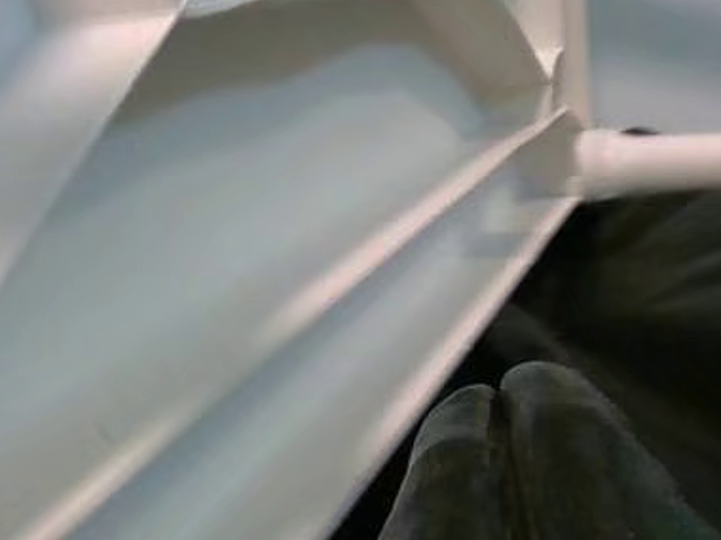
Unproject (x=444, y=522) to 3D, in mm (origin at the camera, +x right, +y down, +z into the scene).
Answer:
(7, 21, 64)

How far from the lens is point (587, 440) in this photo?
68mm

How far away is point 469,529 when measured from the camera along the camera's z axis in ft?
0.20

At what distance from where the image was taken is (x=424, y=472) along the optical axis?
7.2 cm

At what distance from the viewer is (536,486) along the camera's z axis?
2.62 inches

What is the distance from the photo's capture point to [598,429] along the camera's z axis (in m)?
0.07

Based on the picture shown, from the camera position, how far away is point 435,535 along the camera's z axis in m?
0.06

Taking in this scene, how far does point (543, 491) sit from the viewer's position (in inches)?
2.57

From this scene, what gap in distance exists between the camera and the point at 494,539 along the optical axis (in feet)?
0.20

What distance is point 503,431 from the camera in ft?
0.25
